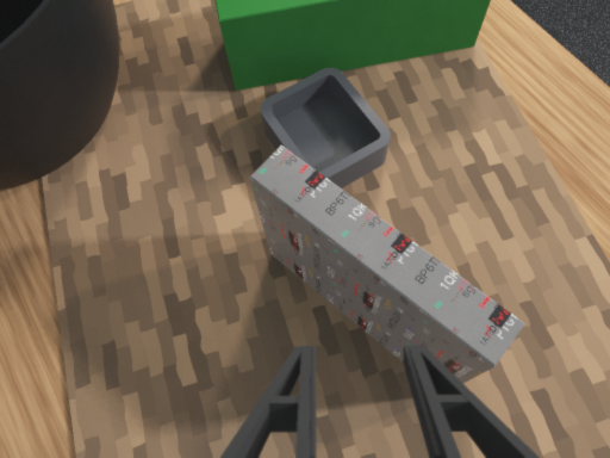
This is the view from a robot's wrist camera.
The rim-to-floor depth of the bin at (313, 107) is 2.0 cm.
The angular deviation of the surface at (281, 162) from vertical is 90 degrees.
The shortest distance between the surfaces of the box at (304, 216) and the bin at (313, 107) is 2.8 cm.
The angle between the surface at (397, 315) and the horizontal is 90 degrees.
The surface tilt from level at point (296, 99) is 89 degrees.
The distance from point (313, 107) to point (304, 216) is 17.1 cm.
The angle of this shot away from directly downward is 24 degrees.
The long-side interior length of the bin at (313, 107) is 6.5 cm.
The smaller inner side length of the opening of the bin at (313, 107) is 5.4 cm.
